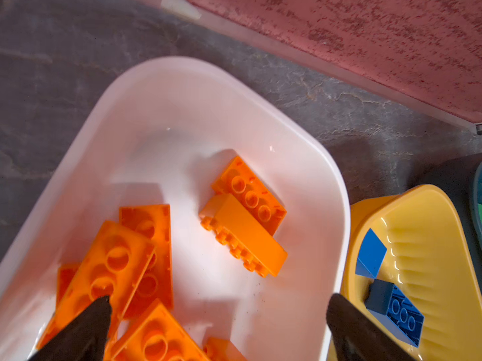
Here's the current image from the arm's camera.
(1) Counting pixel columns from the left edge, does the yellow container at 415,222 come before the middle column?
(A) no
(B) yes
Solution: A
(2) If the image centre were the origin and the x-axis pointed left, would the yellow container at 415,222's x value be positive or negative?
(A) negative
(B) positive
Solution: A
